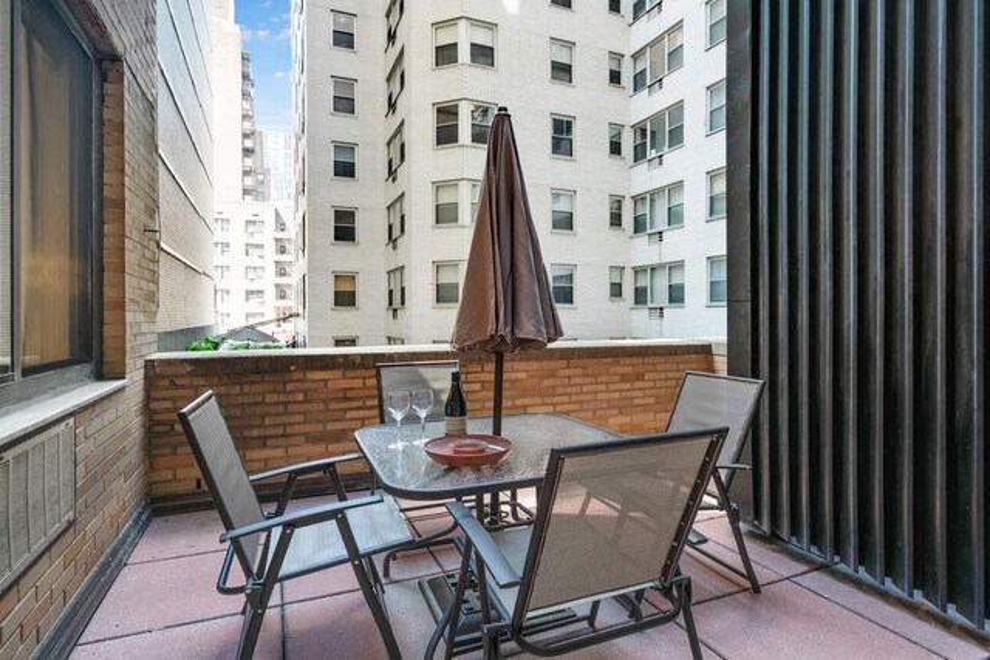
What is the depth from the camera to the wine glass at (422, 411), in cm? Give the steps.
Edges: (422, 388), (422, 442)
True size across the line of sight ≈ 26.1 cm
Size in pixels = 442 - 388 = 54 px
Focal length ≈ 540 px
Distance from the camera = focal length * true size / size in pixels = 540 * 26.1 / 54 = 261.0 cm
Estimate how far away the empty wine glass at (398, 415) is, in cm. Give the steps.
Edges: (398, 391), (399, 440)
True size across the line of sight ≈ 23.1 cm
Size in pixels = sqrt((399 - 398)^2 + (440 - 391)^2) = 49 px
Distance from the camera = focal length * true size / size in pixels = 540 * 23.1 / 49 = 254.6 cm
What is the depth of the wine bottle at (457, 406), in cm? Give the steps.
Edges: (455, 370), (455, 435)
True size across the line of sight ≈ 31.6 cm
Size in pixels = 435 - 370 = 65 px
Distance from the camera = focal length * true size / size in pixels = 540 * 31.6 / 65 = 262.5 cm
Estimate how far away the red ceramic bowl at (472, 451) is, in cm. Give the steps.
Edges: (423, 450), (511, 447)
True size across the line of sight ≈ 36.1 cm
Size in pixels = sqrt((511 - 423)^2 + (450 - 447)^2) = 88 px
Distance from the camera = focal length * true size / size in pixels = 540 * 36.1 / 88 = 221.5 cm
